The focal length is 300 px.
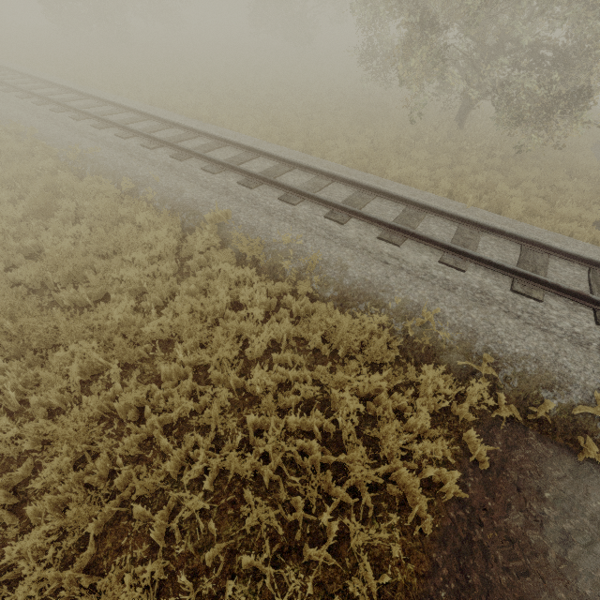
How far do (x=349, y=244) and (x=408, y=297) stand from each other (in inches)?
72.9

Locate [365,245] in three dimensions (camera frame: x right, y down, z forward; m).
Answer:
(1.44, -1.22, 6.65)

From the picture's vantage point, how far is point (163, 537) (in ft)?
10.9

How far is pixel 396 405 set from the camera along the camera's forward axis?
176 inches

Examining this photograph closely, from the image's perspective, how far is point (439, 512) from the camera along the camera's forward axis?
3695 mm

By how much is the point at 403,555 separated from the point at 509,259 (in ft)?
19.7

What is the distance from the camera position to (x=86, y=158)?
9.21 metres

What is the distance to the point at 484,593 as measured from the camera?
321cm

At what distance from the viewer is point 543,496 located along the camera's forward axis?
3.94m

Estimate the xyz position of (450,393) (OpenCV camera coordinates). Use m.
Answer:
(2.20, 1.37, 4.39)

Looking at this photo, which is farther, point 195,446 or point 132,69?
point 132,69

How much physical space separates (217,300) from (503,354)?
5049mm

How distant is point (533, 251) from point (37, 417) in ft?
30.8

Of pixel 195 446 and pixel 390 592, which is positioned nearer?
pixel 390 592

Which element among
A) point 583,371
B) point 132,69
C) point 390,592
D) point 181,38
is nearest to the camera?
point 390,592

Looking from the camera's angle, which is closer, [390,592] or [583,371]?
[390,592]

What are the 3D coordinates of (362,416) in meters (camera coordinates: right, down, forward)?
(0.85, 1.60, 4.10)

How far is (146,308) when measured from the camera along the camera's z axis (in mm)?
5598

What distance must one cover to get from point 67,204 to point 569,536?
11.0 meters

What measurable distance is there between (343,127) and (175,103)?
26.3ft

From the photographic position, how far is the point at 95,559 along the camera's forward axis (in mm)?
3162

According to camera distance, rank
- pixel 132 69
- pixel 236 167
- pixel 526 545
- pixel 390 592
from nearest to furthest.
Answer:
pixel 390 592 < pixel 526 545 < pixel 236 167 < pixel 132 69
